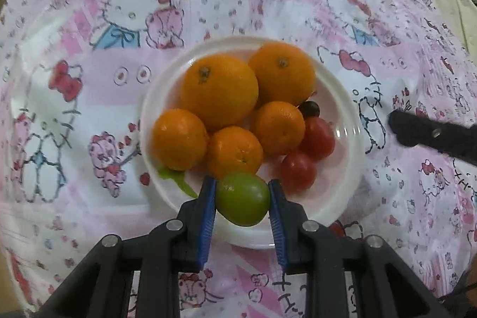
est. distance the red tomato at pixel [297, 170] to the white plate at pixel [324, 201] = 3.8 cm
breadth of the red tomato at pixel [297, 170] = 3.1 cm
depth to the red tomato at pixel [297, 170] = 16.3 cm
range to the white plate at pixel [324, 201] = 16.3 cm
